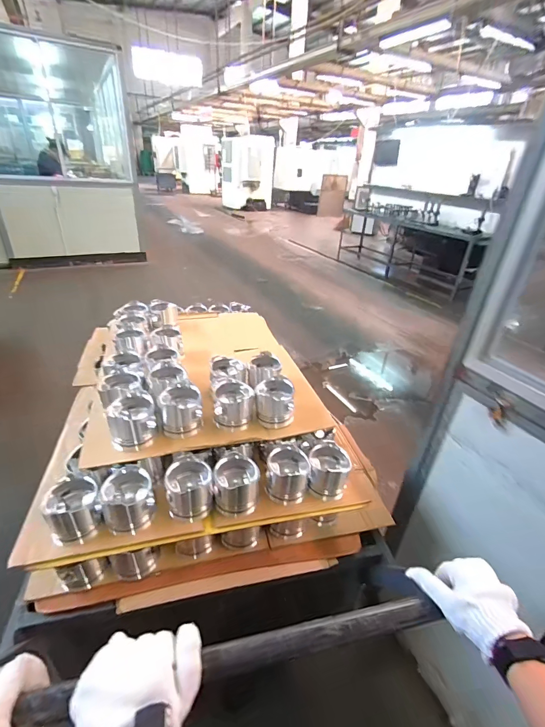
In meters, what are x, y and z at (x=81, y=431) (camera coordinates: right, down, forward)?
(-0.413, 0.147, 0.742)

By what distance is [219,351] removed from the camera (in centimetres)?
112.0

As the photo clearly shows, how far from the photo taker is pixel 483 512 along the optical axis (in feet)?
2.684

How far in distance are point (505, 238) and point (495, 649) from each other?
25.39 inches

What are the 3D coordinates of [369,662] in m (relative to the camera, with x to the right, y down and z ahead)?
(0.323, 0.992, 1.140)

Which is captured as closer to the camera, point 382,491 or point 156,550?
point 156,550

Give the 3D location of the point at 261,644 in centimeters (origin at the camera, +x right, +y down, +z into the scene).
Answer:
(-1.3, 34.7, 42.4)

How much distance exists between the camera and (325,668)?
1.168 metres

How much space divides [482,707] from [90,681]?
110.1 centimetres

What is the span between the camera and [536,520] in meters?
0.709

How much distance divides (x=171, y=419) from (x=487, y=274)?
70.9 centimetres

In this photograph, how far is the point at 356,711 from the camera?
1100mm

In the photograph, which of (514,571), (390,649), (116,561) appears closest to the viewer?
(116,561)

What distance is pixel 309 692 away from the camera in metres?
1.153

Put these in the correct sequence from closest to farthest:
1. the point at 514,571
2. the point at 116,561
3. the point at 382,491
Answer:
the point at 116,561 → the point at 514,571 → the point at 382,491

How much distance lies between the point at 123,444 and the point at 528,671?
680mm

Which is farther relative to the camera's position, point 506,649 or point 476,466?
point 476,466

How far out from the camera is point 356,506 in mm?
733

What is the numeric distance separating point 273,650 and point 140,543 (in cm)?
32.4

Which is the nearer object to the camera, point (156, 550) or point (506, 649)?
point (506, 649)

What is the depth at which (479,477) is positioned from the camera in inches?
31.55

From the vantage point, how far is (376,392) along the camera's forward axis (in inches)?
94.51

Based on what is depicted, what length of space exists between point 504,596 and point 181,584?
0.561m
